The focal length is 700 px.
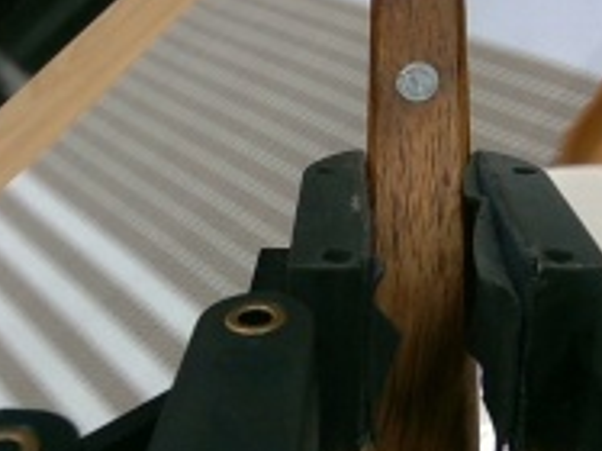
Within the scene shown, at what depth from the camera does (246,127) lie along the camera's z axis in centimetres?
30.4

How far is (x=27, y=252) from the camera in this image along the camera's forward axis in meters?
0.31

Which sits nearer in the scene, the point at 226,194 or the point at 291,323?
the point at 291,323

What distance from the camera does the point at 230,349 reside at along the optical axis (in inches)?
2.81

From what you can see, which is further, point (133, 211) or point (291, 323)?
point (133, 211)

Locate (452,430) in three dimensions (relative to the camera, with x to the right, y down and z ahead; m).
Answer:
(0.020, 0.027, 0.091)

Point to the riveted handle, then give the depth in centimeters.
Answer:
[423,256], 9.8 centimeters

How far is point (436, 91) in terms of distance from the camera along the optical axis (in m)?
0.11

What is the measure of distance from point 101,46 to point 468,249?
1.164 ft

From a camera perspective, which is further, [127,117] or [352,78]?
[127,117]

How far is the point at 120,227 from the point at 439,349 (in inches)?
8.86

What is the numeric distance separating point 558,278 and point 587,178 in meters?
0.12

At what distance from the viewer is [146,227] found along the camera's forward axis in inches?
11.50

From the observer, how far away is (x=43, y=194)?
332 mm

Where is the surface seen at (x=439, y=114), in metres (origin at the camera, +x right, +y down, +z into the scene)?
(0.021, -0.017, 0.105)

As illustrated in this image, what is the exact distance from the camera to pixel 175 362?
0.24 m

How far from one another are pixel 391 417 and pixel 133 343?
0.18m

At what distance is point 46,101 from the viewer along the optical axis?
0.39 meters
